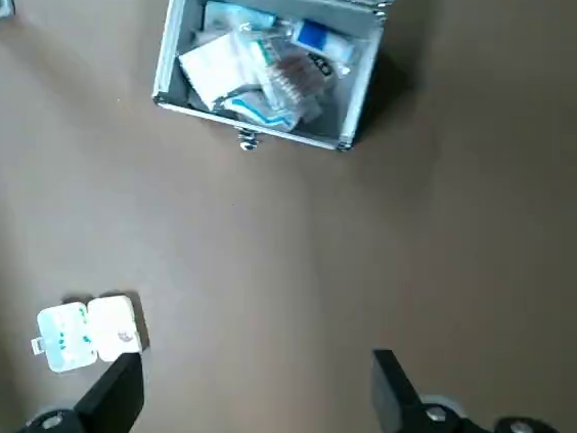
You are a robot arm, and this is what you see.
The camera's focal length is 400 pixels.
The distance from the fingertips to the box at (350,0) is 41.4 centimetres.
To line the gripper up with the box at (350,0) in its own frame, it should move 8.2 centimetres to the right and 25.9 centimetres up.
